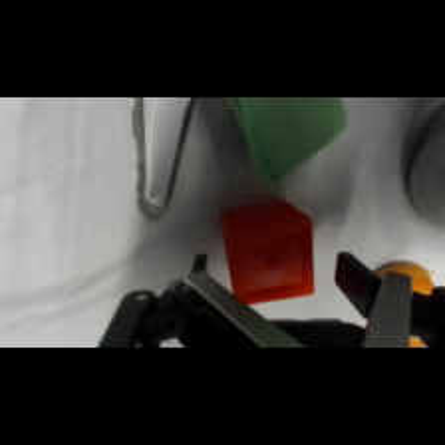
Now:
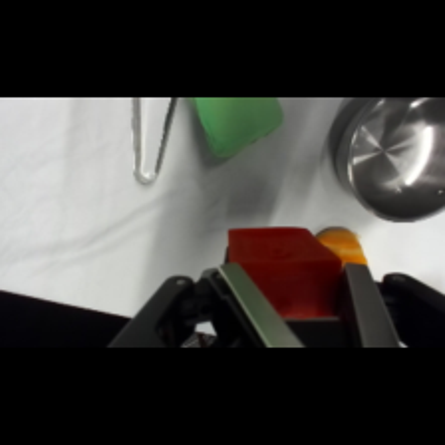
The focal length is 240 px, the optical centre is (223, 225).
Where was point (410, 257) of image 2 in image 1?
out of view
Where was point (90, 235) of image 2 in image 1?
[79, 280]
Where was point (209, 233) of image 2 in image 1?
hidden
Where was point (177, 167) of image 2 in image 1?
[196, 190]
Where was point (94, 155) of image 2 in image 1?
[81, 177]
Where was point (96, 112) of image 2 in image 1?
[81, 116]
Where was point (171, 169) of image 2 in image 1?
[188, 193]
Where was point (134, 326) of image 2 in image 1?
on the gripper
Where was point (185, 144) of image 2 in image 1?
[207, 158]
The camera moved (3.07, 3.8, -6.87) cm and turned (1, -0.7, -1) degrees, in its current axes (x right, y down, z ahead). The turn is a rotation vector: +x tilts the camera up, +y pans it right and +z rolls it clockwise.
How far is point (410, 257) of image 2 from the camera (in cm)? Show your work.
In image 1: out of view, so can't triangulate
Depth by eye ≈ 30.3 cm
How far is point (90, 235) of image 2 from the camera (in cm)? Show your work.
In image 1: (79, 280)
Lens distortion: small
With the camera's turn undone = (79, 280) rotated by (-1, 0.7, 1) degrees = (81, 282)
Shift in y = 282 − 235 = 47 px
Pixels from centre = 282 − 225 = 57 px
Depth = (focal length × move down − pixels from centre × move ahead) / shift = (240 × 3.8 − 57 × (-6.87)) / 47 = (912 − (-391.59)) / 47 = 1303.59 / 47 = 27.7 cm
